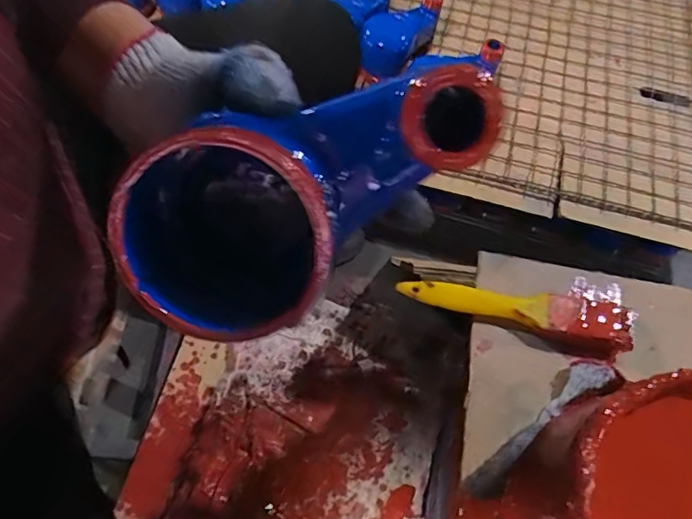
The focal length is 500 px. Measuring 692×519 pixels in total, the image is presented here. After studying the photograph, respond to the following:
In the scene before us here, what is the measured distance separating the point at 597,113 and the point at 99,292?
0.781 meters

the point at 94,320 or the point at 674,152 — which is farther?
the point at 674,152

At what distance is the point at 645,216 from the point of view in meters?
0.734

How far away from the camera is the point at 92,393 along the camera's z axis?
1.457 feet

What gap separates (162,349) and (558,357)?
0.512 m

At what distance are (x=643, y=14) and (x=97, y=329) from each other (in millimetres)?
1060

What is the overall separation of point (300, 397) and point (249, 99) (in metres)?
0.488

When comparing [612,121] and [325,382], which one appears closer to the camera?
[325,382]

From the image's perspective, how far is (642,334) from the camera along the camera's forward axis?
0.404 meters

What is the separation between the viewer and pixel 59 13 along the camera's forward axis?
0.274 metres

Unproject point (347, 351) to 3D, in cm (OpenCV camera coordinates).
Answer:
(0.2, 11.9, 65.6)

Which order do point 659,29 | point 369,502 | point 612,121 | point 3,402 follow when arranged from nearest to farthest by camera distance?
point 3,402 < point 369,502 < point 612,121 < point 659,29

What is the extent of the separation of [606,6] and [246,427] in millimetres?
971

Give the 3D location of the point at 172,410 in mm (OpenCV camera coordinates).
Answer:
(-218, 189, 634)

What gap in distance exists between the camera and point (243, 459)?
1.920ft

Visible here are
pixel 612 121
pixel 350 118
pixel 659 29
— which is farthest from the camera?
pixel 659 29

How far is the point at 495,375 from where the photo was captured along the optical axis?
37.9 centimetres

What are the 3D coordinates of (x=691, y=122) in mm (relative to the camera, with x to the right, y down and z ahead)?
(558, -221, 816)

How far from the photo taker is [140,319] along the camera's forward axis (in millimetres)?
694

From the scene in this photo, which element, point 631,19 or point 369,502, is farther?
point 631,19

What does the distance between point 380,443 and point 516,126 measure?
521 millimetres

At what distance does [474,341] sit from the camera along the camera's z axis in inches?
15.40

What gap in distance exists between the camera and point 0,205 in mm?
245
